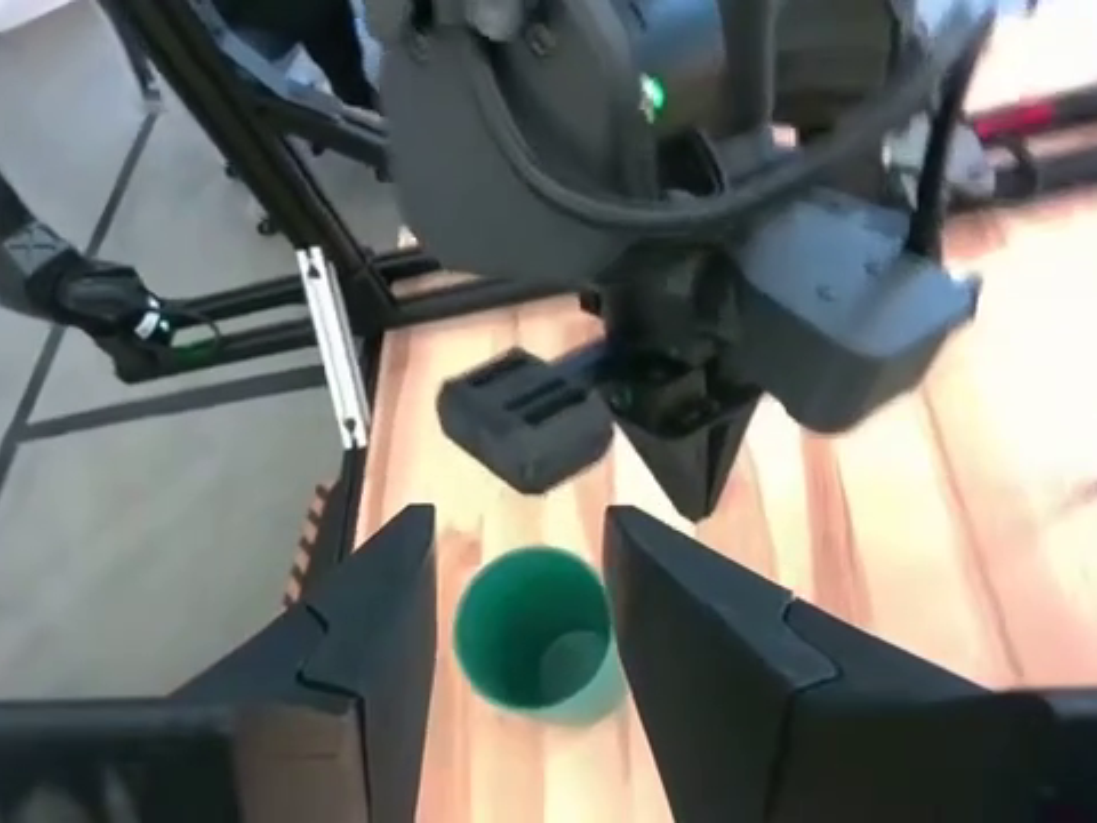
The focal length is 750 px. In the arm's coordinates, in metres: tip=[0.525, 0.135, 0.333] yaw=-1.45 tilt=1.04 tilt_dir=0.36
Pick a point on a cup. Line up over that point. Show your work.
Cup: at (535, 629)
Going straight down, the gripper lands: below the picture
Offset right in the picture ≈ -0.091 m
Offset up in the picture ≈ 0.099 m
Picture right, in the arm's axes = (cos(yaw), sin(yaw)) = (cos(-1.45), sin(-1.45)) = (0.121, -0.993)
Picture up, in the arm's axes = (-sin(yaw), cos(yaw)) = (0.993, 0.121)
Move = offset right · picture right + offset up · picture up = -0.091 · (0.121, -0.993) + 0.099 · (0.993, 0.121) = (0.087, 0.102) m
Target = tip + move = (0.525, 0.135) + (0.087, 0.102) = (0.612, 0.237) m
Length of the move = √(0.087² + 0.102²) = 0.134 m
Lined up before the move (within 0.02 m)? 0.134 ≥ 0.02, so no
